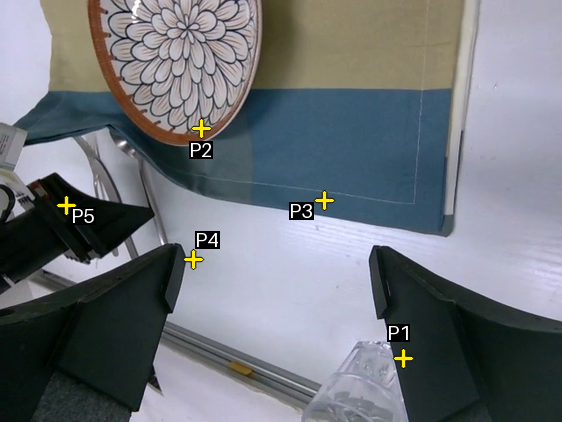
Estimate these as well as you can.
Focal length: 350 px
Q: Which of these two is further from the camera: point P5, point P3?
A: point P5
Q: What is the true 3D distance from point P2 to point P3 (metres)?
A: approximately 0.133 m
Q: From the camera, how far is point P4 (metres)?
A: approximately 0.439 m
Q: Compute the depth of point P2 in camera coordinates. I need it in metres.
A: approximately 0.321 m
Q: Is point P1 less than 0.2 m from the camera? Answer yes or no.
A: yes
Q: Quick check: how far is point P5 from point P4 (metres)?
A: approximately 0.153 m
